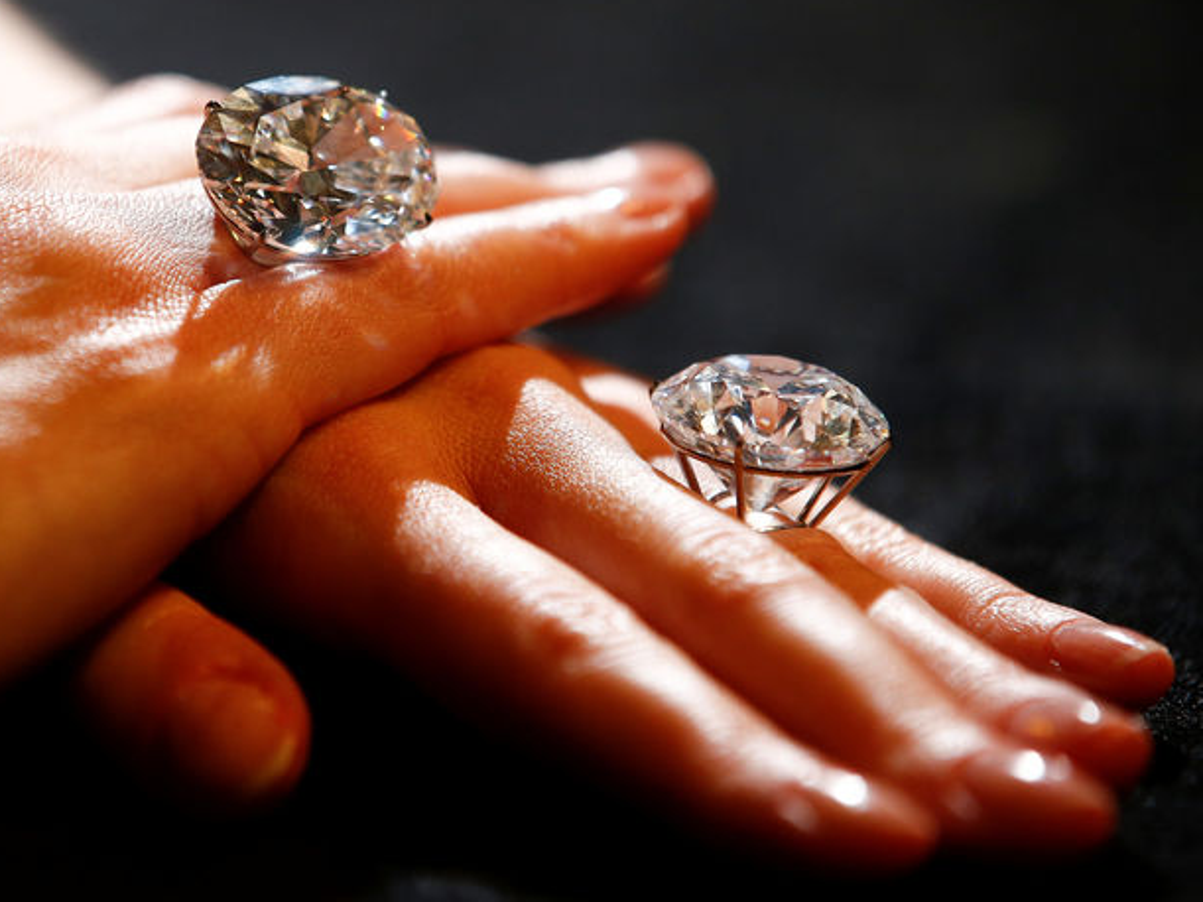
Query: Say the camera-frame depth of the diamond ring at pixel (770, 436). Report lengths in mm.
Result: 239 millimetres
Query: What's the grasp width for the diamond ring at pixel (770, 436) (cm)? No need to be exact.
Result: 3 centimetres
